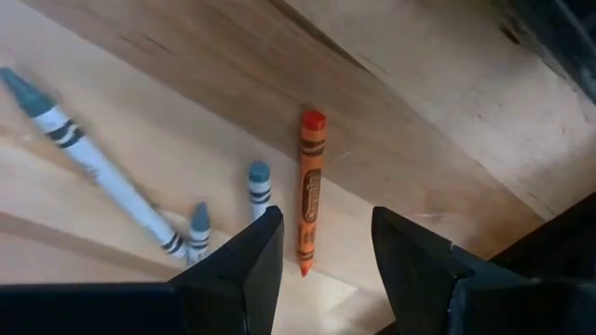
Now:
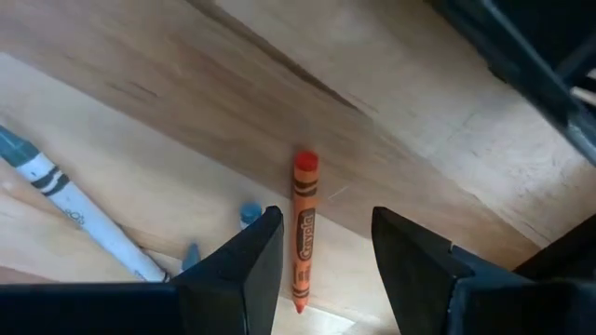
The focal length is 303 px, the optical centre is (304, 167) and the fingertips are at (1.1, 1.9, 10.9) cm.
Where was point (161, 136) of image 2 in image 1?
[171, 92]
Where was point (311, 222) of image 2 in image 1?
[316, 184]
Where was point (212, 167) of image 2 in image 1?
[221, 126]
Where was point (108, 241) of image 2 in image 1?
[121, 198]
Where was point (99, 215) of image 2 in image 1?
[113, 170]
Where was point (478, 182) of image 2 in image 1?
[484, 149]
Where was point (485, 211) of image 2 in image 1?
[490, 180]
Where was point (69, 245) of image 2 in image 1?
[84, 200]
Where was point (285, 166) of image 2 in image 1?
[292, 125]
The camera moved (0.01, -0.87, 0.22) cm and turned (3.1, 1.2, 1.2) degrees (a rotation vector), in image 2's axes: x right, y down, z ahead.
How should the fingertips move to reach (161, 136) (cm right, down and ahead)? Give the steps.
Same point in image 1: (171, 92)
Lens distortion: small
Corrected for the turn = (171, 92) rotated by (-3.1, -1.2, -1.2) degrees = (164, 111)
Parallax in y = 111 − 136 = -25 px
Pixels from centre = 111 − 167 = -56 px
Depth = (focal length × move down − pixels from centre × move ahead) ÷ parallax = (303 × (-0.87) − (-56) × 0.22) ÷ (-25) = (-263.61 − (-12.32)) ÷ (-25) = -251.29 ÷ (-25) = 10.1 cm
Right of the camera = (x − centre x) × depth ÷ focal length = (161 − 304) × 10.1 ÷ 303 = -4.8 cm
Down from the camera = (y − centre y) × depth ÷ focal length = (136 − 167) × 10.1 ÷ 303 = -1.0 cm
From the fingertips = (right, down, depth) − fingertips = (-4.8, -1.0, 10.1) − (1.1, 1.9, 10.9) = (-5.9, -2.9, -0.8) cm
Would closing now pinch that exact spot? no
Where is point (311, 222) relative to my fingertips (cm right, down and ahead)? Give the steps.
Same point in image 1: (316, 184)
Lens distortion: small
Corrected for the turn = (316, 184) rotated by (-3.1, -1.2, -1.2) degrees = (310, 200)
Parallax in y = 200 − 222 = -22 px
Pixels from centre = 200 − 167 = 33 px
Depth = (focal length × move down − pixels from centre × move ahead) ÷ parallax = (303 × (-0.87) − 33 × 0.22) ÷ (-22) = (-263.61 − 7.26) ÷ (-22) = -270.87 ÷ (-22) = 12.3 cm
Right of the camera = (x − centre x) × depth ÷ focal length = (311 − 304) × 12.3 ÷ 303 = 0.3 cm
Down from the camera = (y − centre y) × depth ÷ focal length = (222 − 167) × 12.3 ÷ 303 = 2.2 cm
From the fingertips = (right, down, depth) − fingertips = (0.3, 2.2, 12.3) − (1.1, 1.9, 10.9) = (-0.8, 0.3, 1.4) cm
Would closing now pinch that exact spot? maybe
